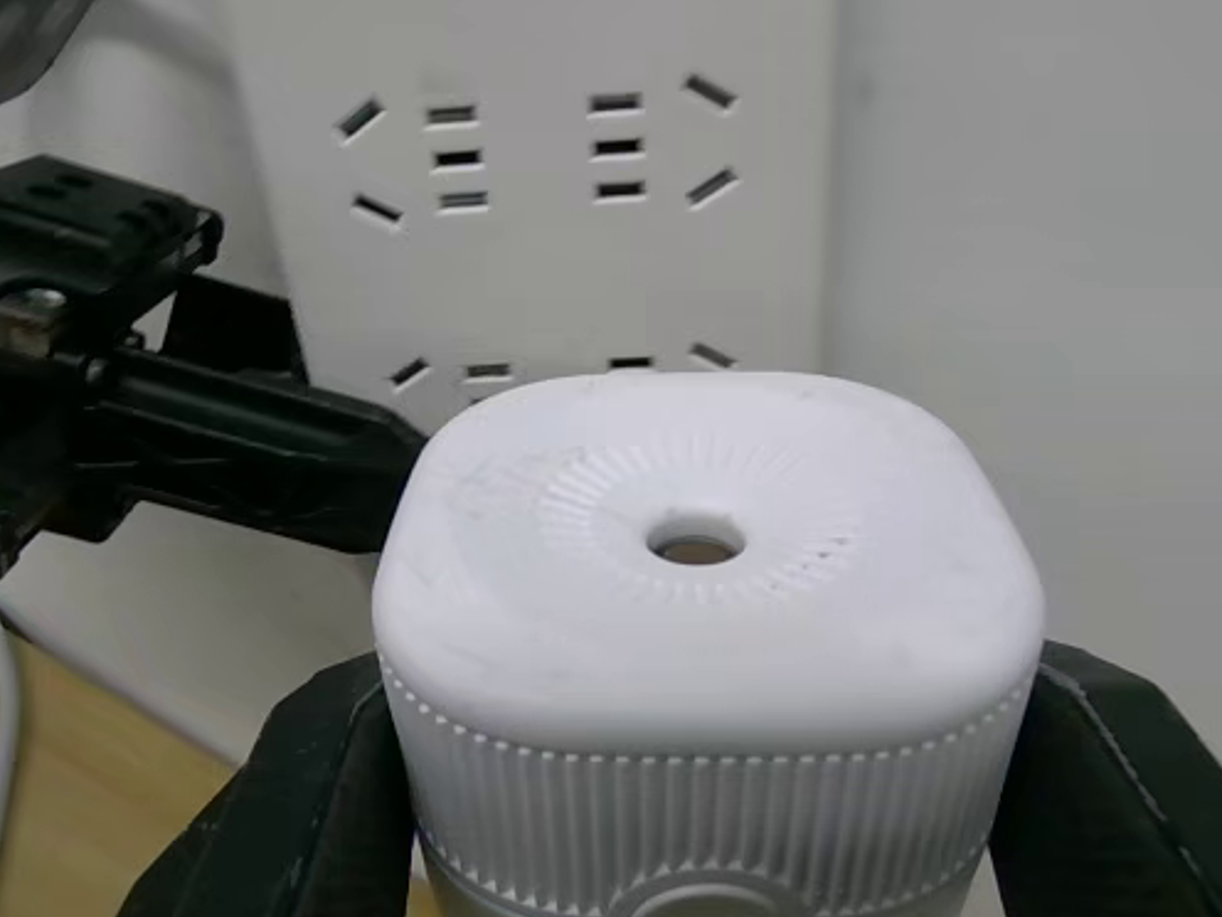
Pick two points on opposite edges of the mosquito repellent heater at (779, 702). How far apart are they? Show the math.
True size: about 5.1 cm
Edge pixels: (388, 702), (1026, 702)
Size in the image = 1026 - 388 = 638 px
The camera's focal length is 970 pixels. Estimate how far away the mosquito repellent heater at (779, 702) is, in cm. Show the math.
Distance = focal length * true size / size in the image = 970 * 5.1 / 638 = 7.8 cm
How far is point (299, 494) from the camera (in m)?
0.16
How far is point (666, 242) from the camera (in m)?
0.16
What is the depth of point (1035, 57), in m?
0.15
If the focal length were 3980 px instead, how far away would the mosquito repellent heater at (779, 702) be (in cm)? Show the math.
Distance = focal length * true size / size in the image = 3980 * 5.1 / 638 = 31.8 cm
